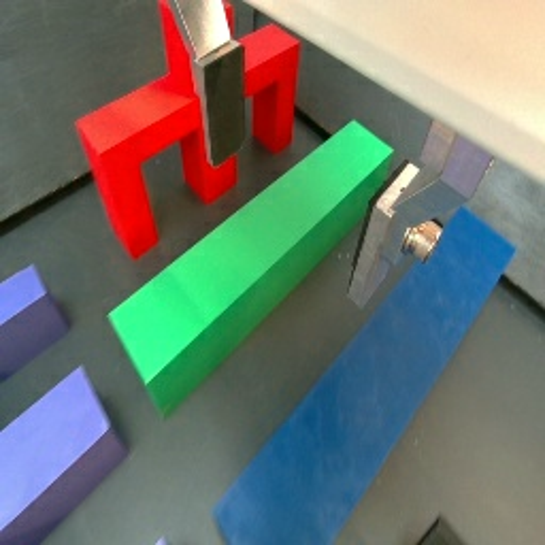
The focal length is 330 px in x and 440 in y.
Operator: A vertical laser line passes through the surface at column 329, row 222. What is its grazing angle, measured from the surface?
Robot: ~1 deg.
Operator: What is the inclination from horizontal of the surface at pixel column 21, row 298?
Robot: ~1 deg.
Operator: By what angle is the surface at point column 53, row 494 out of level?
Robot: ~88 deg.
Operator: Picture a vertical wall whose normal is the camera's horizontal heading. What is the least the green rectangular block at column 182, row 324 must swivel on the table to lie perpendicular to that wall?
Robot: ~43 deg.
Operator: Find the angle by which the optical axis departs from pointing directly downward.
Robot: ~38 deg.
